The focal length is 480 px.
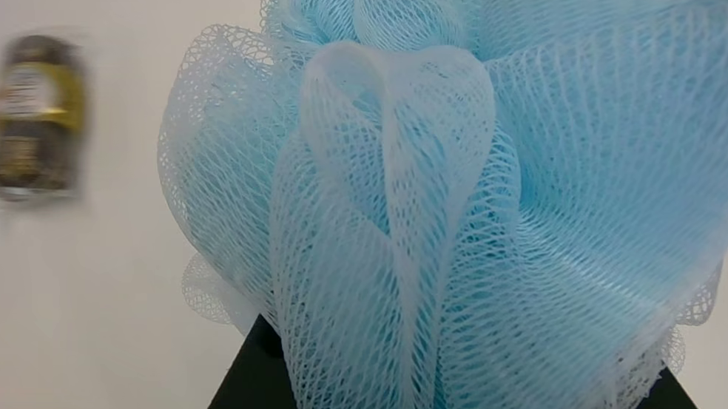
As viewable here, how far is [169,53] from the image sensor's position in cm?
33.4

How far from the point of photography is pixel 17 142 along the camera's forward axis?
265 millimetres

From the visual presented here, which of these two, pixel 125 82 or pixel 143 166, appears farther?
pixel 125 82

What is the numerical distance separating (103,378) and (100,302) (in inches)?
1.54

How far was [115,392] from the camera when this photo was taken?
0.725 feet

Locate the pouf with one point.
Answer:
(473, 214)

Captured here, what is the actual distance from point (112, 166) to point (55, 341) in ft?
0.341

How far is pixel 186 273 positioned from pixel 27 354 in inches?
3.26

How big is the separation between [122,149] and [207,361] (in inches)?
5.71

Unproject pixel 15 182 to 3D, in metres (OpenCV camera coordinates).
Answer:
(-0.181, -0.011, 0.260)

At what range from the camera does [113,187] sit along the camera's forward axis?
0.282 meters

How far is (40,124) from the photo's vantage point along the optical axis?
0.272 meters

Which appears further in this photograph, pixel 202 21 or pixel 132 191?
pixel 202 21

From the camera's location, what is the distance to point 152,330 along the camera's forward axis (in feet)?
0.773

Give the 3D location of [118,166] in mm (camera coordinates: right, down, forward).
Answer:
(-143, -22, 289)

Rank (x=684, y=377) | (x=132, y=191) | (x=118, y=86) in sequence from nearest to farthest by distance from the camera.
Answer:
(x=684, y=377) < (x=132, y=191) < (x=118, y=86)

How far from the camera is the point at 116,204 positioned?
0.276m

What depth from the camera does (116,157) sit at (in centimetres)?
29.3
